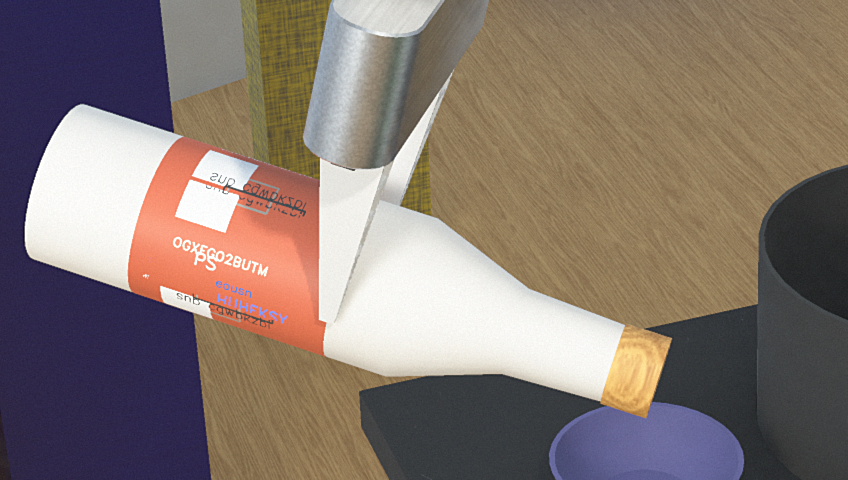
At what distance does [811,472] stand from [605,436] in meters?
0.114

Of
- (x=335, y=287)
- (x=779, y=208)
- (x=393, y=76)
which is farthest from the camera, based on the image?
(x=779, y=208)

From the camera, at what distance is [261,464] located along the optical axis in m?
2.882

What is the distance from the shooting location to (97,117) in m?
0.825

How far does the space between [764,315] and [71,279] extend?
1114 mm

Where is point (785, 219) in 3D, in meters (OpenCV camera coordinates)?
(0.206, -0.012, 1.295)

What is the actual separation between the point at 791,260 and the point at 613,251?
1981 mm

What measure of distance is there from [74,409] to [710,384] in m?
1.100

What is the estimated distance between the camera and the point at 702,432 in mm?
1250

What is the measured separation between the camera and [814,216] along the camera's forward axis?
51.85 inches

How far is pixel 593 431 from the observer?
4.122ft

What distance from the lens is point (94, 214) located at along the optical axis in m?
0.807

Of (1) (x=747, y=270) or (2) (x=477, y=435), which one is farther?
(1) (x=747, y=270)

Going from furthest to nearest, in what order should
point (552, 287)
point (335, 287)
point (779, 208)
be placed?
point (552, 287), point (779, 208), point (335, 287)

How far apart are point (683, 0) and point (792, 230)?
2759 mm

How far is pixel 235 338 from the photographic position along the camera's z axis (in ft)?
10.290

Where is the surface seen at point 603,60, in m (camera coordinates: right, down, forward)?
(0.302, -0.302, 3.830)

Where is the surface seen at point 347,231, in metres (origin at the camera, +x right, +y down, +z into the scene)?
(-0.026, -0.003, 0.765)

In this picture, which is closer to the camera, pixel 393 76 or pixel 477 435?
pixel 393 76

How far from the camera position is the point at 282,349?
310.8 cm

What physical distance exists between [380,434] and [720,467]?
0.202 meters

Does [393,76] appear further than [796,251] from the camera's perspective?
No

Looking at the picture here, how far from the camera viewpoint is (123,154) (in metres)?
0.812
